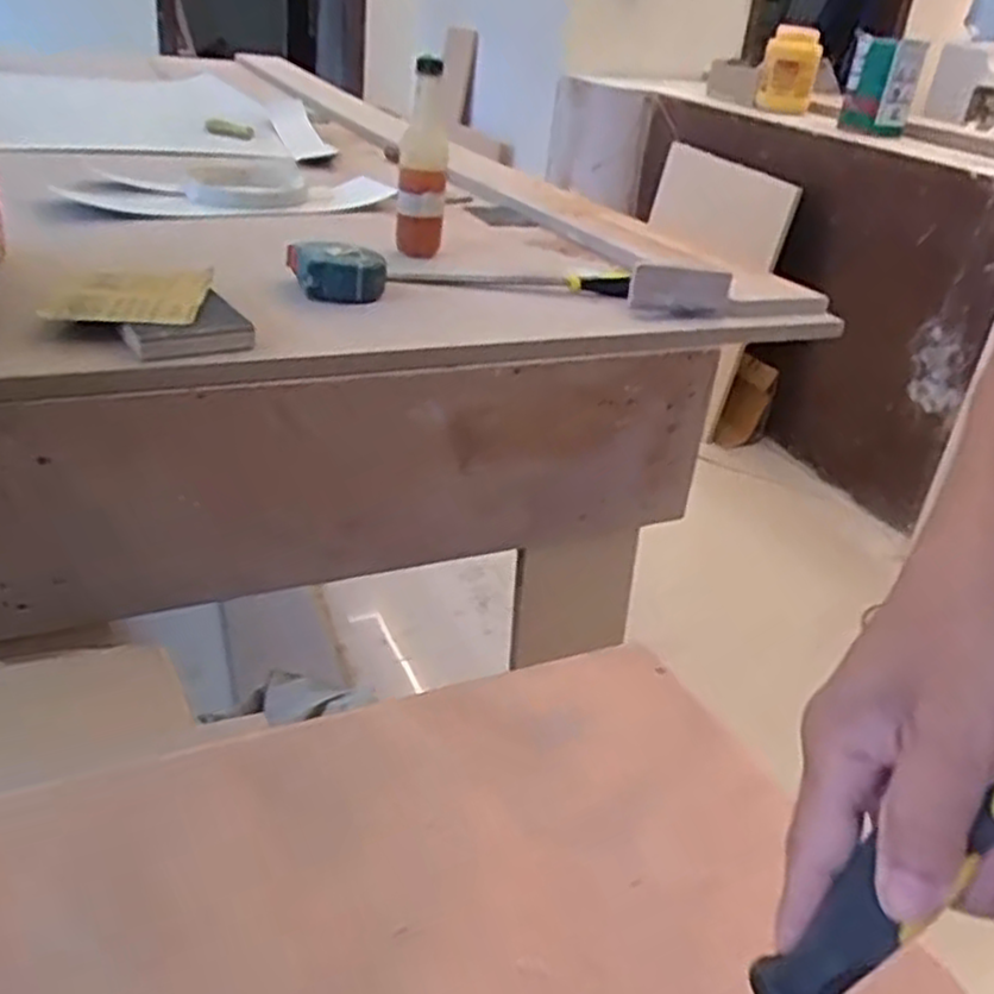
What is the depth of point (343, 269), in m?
0.892
